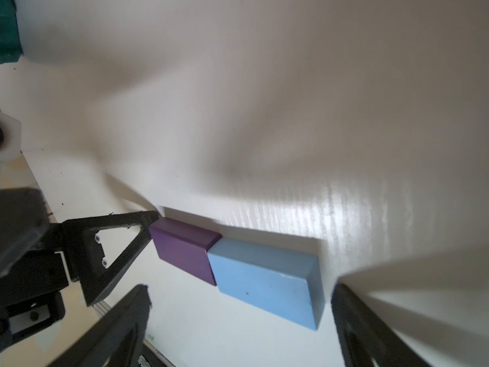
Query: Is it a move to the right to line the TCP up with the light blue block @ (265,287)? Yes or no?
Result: yes
